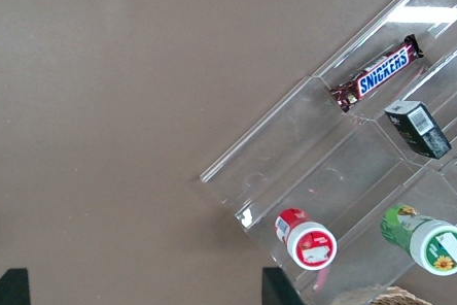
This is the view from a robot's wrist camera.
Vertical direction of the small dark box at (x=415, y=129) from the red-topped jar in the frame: up
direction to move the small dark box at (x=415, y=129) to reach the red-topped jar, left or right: left
